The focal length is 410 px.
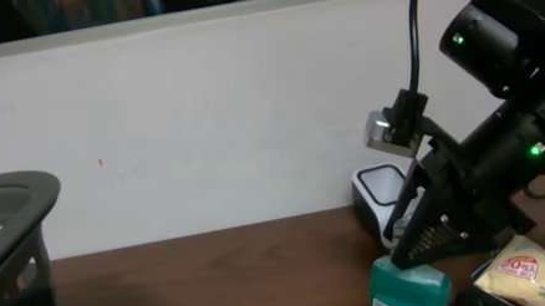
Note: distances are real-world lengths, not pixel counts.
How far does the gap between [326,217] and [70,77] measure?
47.6 centimetres

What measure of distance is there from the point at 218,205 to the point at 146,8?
1.157 ft

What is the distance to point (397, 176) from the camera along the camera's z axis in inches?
25.54

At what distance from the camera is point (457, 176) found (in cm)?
30.8

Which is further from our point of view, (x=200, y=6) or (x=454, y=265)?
(x=200, y=6)

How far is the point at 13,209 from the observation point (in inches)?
11.60

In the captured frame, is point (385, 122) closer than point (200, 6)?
Yes

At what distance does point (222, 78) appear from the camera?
629 millimetres

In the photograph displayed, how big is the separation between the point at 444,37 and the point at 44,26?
0.612 m

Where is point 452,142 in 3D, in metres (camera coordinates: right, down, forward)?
(0.142, -0.008, 0.329)

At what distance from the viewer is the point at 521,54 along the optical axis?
29.1 centimetres

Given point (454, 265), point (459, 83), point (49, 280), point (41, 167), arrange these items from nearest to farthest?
point (49, 280) → point (454, 265) → point (41, 167) → point (459, 83)

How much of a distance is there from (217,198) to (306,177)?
16.0cm

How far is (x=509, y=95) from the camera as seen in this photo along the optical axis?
31.5 centimetres

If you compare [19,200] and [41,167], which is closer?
[19,200]

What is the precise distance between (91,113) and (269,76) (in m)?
0.284

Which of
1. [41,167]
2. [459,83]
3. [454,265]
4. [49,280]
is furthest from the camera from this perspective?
[459,83]

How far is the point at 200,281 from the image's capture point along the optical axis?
591 mm

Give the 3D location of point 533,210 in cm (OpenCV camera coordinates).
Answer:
(41.1, 9.2, 65.6)

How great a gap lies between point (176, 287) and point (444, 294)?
38.7 cm

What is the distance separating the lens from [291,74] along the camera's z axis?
64.4 centimetres

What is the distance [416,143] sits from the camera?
321mm

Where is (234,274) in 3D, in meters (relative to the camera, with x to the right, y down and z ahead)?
(-0.057, 0.182, 0.598)
